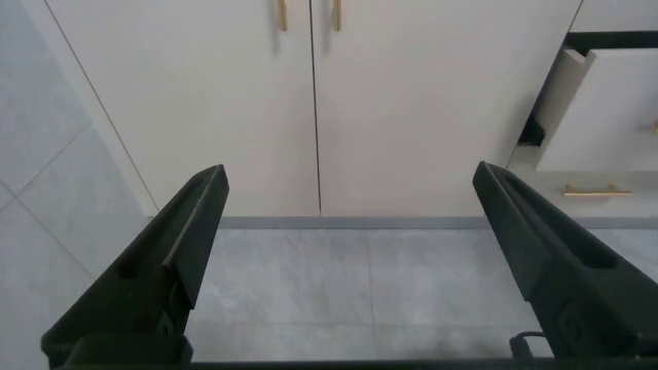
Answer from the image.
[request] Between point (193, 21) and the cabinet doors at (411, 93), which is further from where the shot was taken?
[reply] the cabinet doors at (411, 93)
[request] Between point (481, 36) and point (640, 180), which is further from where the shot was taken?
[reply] point (640, 180)
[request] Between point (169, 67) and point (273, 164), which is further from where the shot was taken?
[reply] point (273, 164)
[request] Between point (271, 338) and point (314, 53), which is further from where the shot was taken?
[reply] point (271, 338)
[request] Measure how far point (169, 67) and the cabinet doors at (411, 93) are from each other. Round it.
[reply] approx. 0.39 m
